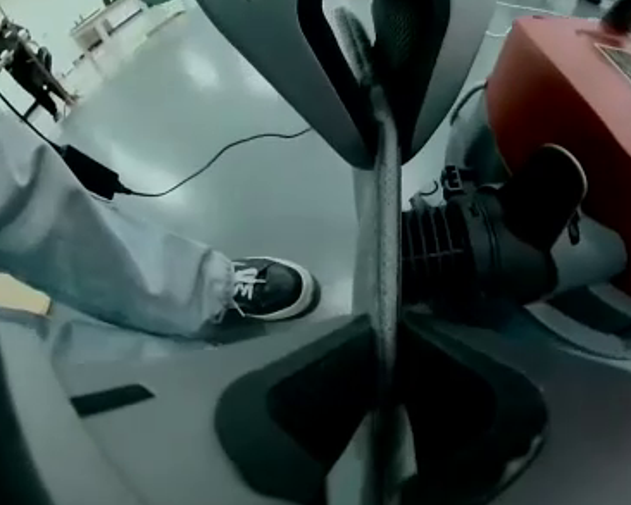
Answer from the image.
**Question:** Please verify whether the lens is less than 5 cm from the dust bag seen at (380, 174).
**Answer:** nope

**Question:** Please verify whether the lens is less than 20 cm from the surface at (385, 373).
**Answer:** yep

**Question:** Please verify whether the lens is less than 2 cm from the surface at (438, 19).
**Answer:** nope

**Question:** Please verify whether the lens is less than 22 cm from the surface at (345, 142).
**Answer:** yep

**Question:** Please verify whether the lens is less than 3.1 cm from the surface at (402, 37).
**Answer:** nope

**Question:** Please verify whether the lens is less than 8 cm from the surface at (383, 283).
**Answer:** nope

